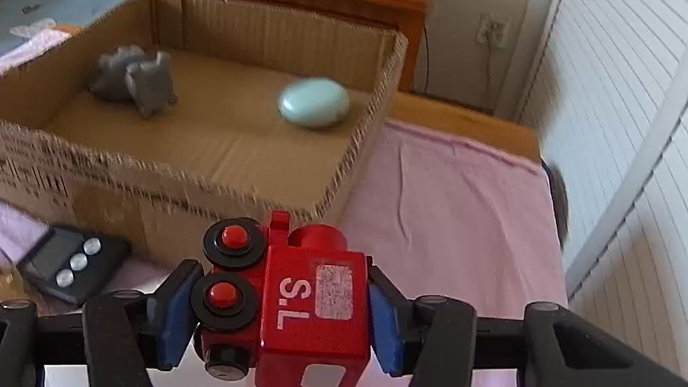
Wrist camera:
Input: Does the light teal ball surpass 4 cm in width?
Output: Yep
Input: Can you measure the box at <61, 155> to the grey toy at <126, 75>? [centimeters]
Output: About 13.4 cm, straight-line.
Input: what depth is the pink cloth at
[centimeters]
Output: 34.9 cm or so.
Input: Need to know the nearer one: the box or the grey toy at <126, 75>.
Output: Should be the box.
Input: Depth to the light teal ball, please. [centimeters]
Output: Depth: 38.9 cm.
